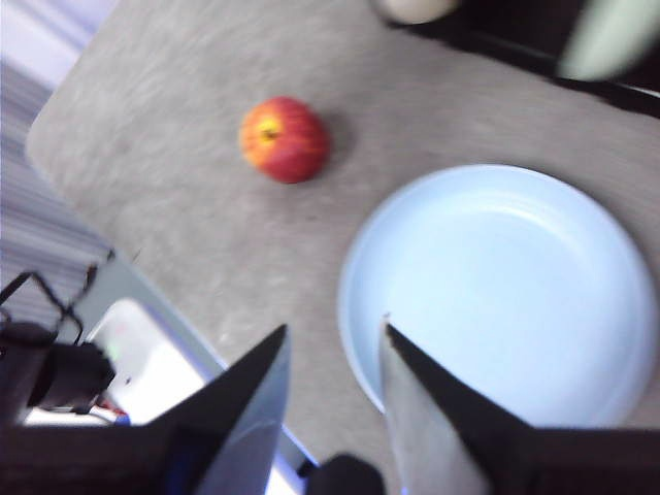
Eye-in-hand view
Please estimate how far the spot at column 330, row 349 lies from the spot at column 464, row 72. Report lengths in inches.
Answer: 10.1 in.
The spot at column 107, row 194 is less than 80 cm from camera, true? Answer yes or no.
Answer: Yes.
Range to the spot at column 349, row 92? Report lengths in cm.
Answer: 44.0 cm.
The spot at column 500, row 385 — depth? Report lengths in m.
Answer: 0.312 m.
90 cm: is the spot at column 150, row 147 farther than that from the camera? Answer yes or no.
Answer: No.
